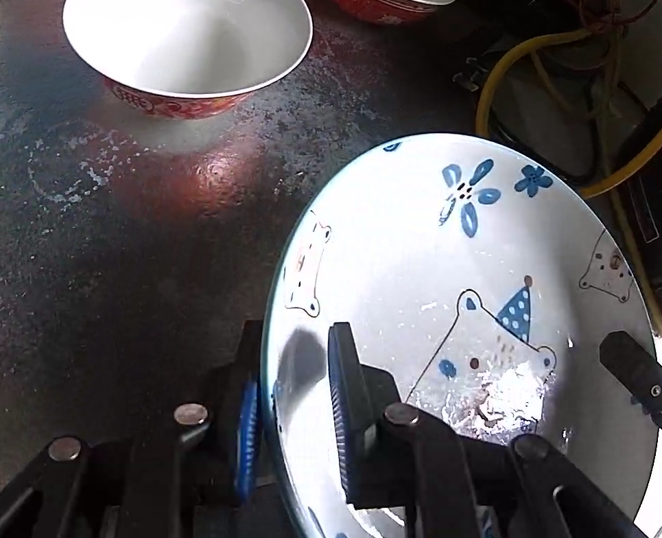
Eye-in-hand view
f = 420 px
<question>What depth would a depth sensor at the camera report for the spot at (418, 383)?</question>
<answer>15 cm</answer>
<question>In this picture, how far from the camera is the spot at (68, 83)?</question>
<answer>17 cm</answer>
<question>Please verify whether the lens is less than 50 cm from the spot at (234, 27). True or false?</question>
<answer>true</answer>
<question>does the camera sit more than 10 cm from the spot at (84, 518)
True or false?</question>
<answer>false</answer>
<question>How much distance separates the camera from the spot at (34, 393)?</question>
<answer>13 cm</answer>
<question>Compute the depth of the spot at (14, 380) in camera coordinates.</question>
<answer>13 cm</answer>
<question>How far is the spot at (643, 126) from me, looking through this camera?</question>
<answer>28 cm</answer>
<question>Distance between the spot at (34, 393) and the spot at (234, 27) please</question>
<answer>20 cm</answer>
